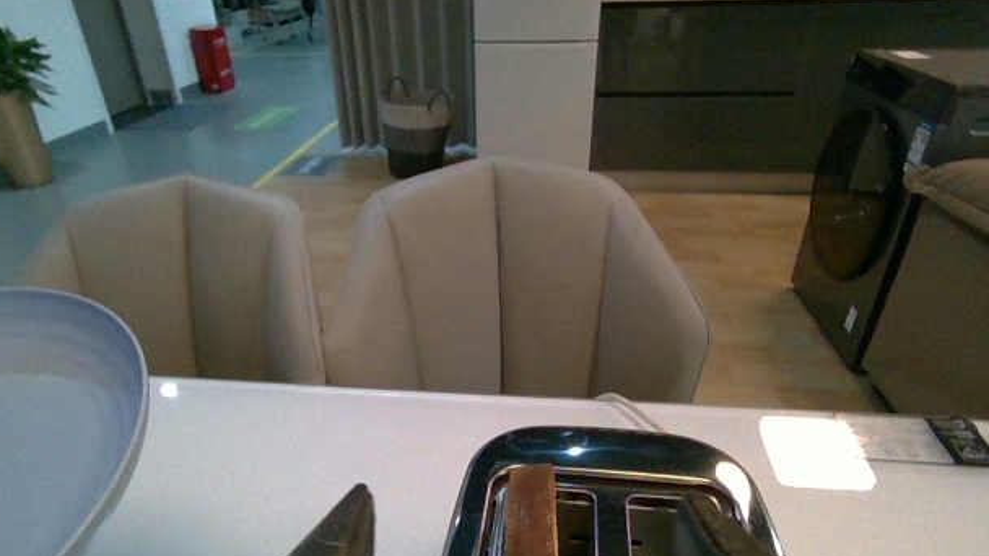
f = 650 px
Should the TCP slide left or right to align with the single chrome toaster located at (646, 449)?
Right.
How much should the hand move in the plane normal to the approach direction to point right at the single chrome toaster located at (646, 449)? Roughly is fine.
9 centimeters to the right; 14 centimeters down.
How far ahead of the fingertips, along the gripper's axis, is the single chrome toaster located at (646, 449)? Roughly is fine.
About 20 centimeters.
